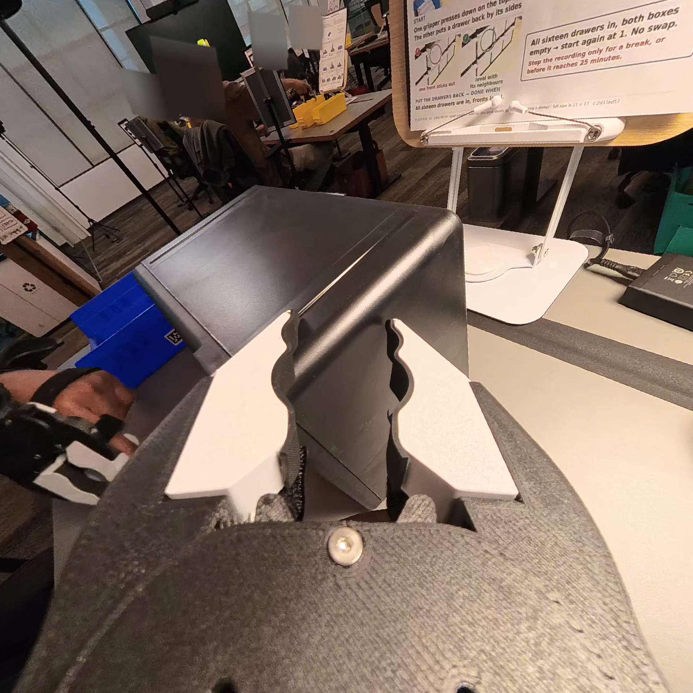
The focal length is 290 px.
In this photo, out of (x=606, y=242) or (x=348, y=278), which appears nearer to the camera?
(x=348, y=278)

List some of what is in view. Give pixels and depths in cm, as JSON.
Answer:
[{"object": "white sign stand", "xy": [525, 281], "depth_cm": 38.5}, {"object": "blue bin", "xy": [123, 330], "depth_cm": 47.2}, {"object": "black box", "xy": [663, 292], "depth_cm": 29.1}]

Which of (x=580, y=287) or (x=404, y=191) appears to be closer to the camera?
(x=580, y=287)

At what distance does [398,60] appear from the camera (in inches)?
14.78

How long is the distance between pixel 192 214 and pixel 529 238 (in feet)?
15.767

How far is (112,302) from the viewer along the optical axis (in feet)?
2.007

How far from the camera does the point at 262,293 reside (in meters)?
0.178

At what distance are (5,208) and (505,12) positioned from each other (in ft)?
9.963

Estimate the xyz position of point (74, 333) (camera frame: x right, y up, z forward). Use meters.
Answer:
(-2.792, 0.135, 2.989)

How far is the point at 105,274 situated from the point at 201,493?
5037 millimetres

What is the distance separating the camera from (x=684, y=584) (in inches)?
7.59

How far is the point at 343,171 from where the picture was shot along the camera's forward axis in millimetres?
2637

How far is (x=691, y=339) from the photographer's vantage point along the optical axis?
281 millimetres

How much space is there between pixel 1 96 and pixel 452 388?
7.890 metres

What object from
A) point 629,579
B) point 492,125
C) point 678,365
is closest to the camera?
point 629,579

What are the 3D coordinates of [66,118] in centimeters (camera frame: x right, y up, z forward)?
(-477.2, 388.0, 495.7)

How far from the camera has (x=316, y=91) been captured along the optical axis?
9.376 feet

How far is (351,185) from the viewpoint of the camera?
2.571 m
